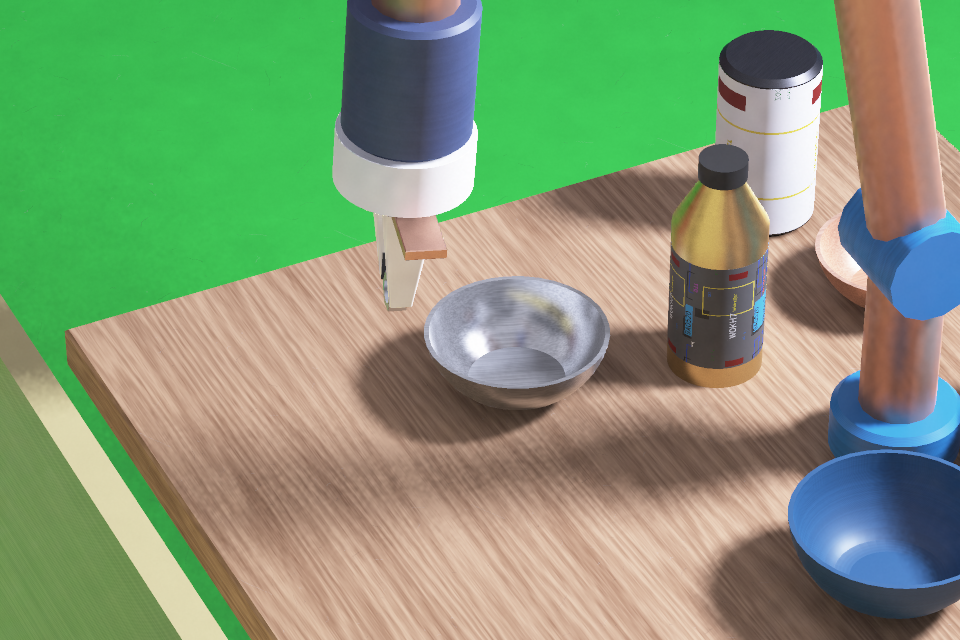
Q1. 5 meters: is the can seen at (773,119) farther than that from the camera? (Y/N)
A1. N

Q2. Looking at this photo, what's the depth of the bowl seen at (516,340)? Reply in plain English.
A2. The bowl seen at (516,340) sits about 2.29 meters away.

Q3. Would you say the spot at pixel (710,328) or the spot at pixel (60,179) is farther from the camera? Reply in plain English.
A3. It would be the spot at pixel (60,179).

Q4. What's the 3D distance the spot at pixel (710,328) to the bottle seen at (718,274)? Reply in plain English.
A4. Approximately 0.04 meters.

